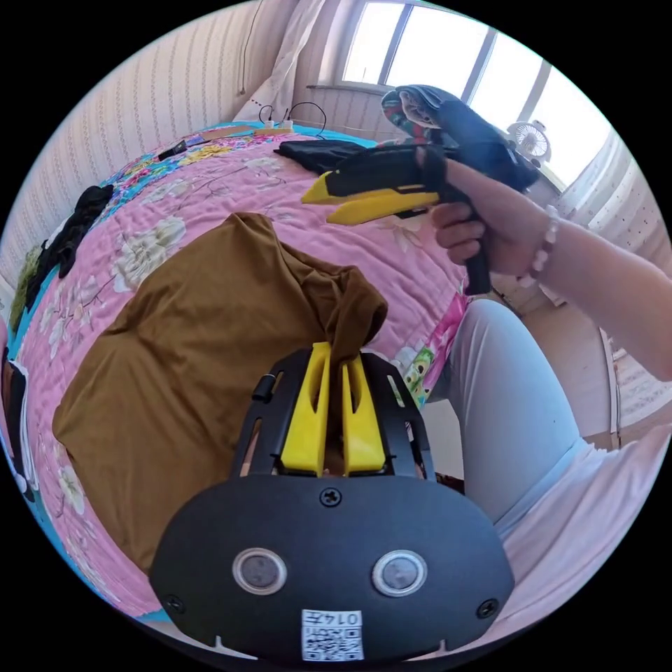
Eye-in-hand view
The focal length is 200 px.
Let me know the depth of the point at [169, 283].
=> 16.9 cm
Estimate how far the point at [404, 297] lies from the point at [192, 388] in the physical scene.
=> 25.6 cm
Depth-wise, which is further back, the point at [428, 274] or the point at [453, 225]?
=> the point at [428, 274]
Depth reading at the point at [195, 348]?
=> 15.7 cm
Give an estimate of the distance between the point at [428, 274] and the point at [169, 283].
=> 34.7 cm
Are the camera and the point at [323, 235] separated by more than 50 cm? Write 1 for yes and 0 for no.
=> 0
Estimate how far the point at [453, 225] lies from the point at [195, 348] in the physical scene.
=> 25.9 cm
